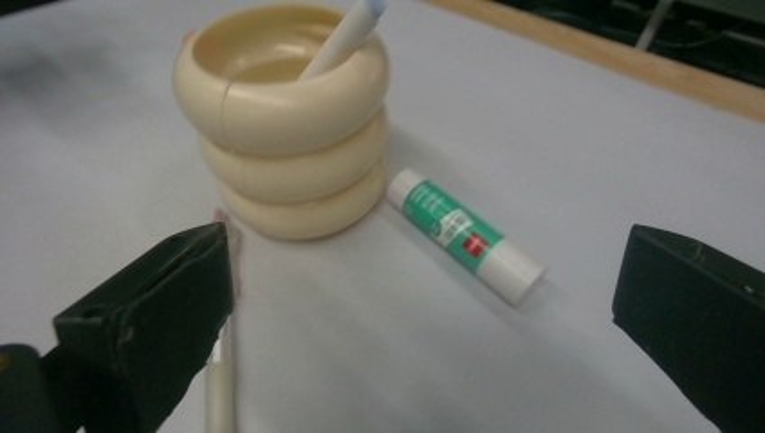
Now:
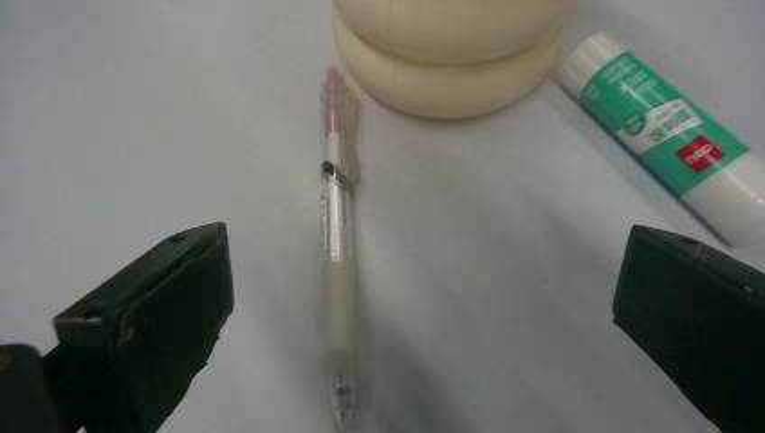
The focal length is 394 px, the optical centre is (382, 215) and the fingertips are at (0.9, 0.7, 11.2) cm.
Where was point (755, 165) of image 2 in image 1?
[508, 246]
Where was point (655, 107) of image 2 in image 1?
[445, 215]
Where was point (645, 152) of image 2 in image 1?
[447, 246]
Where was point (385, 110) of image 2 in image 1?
[261, 238]
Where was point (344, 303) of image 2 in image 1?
[222, 396]
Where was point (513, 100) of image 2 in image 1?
[353, 219]
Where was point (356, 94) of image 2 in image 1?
[238, 228]
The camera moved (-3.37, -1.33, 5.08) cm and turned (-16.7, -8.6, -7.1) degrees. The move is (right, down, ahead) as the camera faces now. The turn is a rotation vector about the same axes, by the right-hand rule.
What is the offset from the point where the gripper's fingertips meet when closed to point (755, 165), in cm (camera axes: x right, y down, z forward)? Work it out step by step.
In image 1: (508, 246)
Lens distortion: small
Corrected for the turn = (508, 246) rotated by (16.7, 8.6, 7.1) degrees = (582, 149)
Disparity in x = 582 - 755 = -173 px
Pixels from centre = 582 - 382 = 200 px
Depth = (focal length * move right - pixels from centre * move ahead) / disparity = (394 * (-3.37) - 200 * 5.08) / (-173) = (-1327.78 - 1016) / (-173) = -2343.78 / (-173) = 13.5 cm
Right of the camera = (x - centre x) * depth / focal length = (755 - 382) * 13.5 / 394 = 12.8 cm
Down from the camera = (y - centre y) * depth / focal length = (165 - 215) * 13.5 / 394 = -1.7 cm
From the fingertips = (right, down, depth) - fingertips = (12.8, -1.7, 13.5) - (0.9, 0.7, 11.2) = (11.9, -2.4, 2.3) cm
Would the fingertips close on that exact spot? no
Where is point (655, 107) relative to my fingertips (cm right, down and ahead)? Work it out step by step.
In image 1: (445, 215)
Lens distortion: small
Corrected for the turn = (445, 215) rotated by (16.7, 8.6, 7.1) degrees = (519, 107)
Disparity in x = 519 - 655 = -136 px
Pixels from centre = 519 - 382 = 137 px
Depth = (focal length * move right - pixels from centre * move ahead) / disparity = (394 * (-3.37) - 137 * 5.08) / (-136) = (-1327.78 - 695.96) / (-136) = -2023.74 / (-136) = 14.9 cm
Right of the camera ~ 10.5 cm
Down from the camera ~ -4.2 cm
From the fingertips = (right, down, depth) - fingertips = (10.5, -4.2, 14.9) - (0.9, 0.7, 11.2) = (9.6, -4.9, 3.7) cm
Would the fingertips close on that exact spot? no
